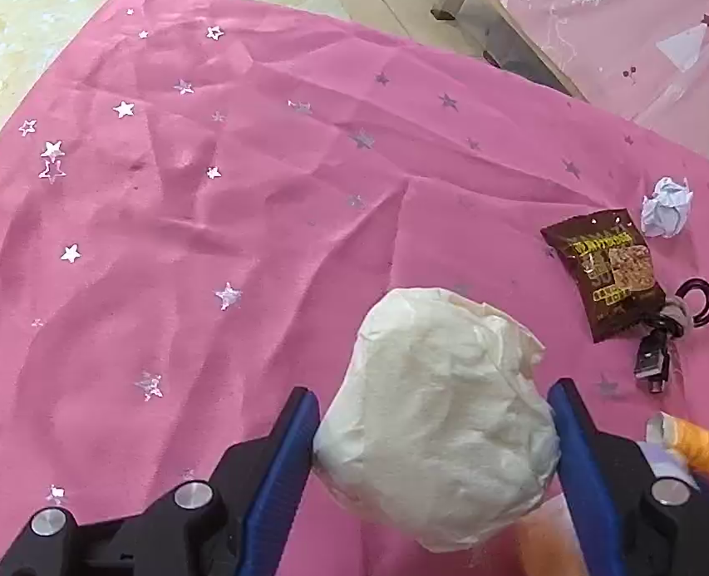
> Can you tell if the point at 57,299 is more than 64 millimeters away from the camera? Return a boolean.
True
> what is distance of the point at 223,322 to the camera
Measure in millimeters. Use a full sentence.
The point at 223,322 lies at roughly 172 millimeters from the camera.
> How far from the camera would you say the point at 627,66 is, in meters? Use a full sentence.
In this image, the depth of the point at 627,66 is roughly 1.124 meters.
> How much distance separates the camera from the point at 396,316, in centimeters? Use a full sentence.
The range from the camera to the point at 396,316 is 10.5 centimeters.
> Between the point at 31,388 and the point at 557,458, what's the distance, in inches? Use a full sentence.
The vector from the point at 31,388 to the point at 557,458 has a length of 6.2 inches.
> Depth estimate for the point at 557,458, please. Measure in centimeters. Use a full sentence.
Measured from the camera, the point at 557,458 is 9.7 centimeters away.
